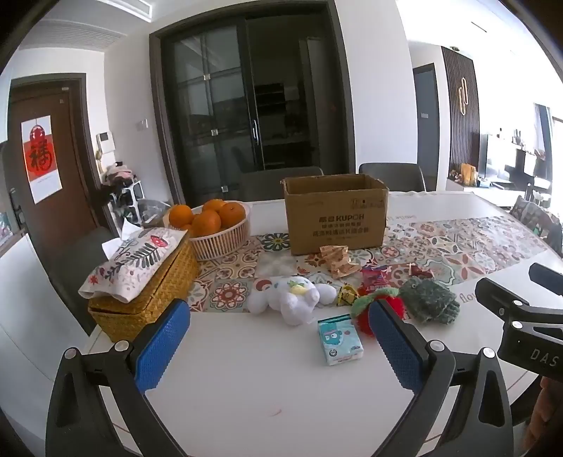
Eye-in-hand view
**the depth at point [394, 242] (meters)? Tell me briefly.**
Depth: 0.51m.

**the depth at point [309, 148] (meters)? Tell me briefly.**
Depth: 1.74m.

**the depth at point [272, 141] (meters)? Tell me briefly.**
Depth: 1.71m.

**the depth at point [283, 152] (meters)? Tell me briefly.**
Depth: 1.76m.

**the depth at point [138, 187] (meters)? Tell me briefly.**
Depth: 1.60m.

